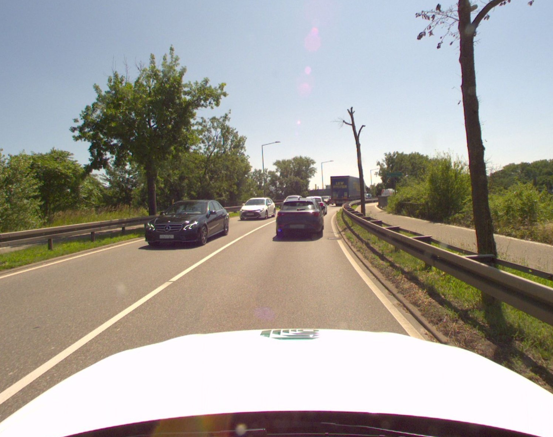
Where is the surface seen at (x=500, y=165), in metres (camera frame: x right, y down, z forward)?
(14.75, -3.45, 23.09)

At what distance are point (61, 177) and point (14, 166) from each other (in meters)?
3.95

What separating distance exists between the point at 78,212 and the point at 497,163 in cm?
2659

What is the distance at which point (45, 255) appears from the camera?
9634 millimetres

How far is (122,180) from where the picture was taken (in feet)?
122

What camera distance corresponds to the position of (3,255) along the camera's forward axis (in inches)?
383

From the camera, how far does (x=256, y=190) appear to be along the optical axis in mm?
48179

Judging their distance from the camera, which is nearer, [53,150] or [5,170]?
[5,170]

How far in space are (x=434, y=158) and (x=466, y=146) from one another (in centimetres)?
1094

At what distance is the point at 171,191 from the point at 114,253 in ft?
64.7

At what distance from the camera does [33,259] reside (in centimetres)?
886

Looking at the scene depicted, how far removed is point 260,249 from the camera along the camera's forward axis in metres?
10.5

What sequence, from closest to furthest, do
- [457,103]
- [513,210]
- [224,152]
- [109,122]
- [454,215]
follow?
[457,103] < [513,210] < [454,215] < [109,122] < [224,152]

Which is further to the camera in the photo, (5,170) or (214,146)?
(214,146)

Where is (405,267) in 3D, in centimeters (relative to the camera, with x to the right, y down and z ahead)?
(237, 87, 663)

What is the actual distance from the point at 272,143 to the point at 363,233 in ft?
124

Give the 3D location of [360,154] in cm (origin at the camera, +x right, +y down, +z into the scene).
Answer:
(400, -300, 1674)

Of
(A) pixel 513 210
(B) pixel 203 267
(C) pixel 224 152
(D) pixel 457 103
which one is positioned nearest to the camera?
(D) pixel 457 103

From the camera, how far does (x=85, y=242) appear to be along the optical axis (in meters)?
12.3

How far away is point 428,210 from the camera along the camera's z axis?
1625cm

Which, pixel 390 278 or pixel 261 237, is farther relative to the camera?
pixel 261 237

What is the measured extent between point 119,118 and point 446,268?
48.5ft

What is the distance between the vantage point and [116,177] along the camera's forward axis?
37.2 meters
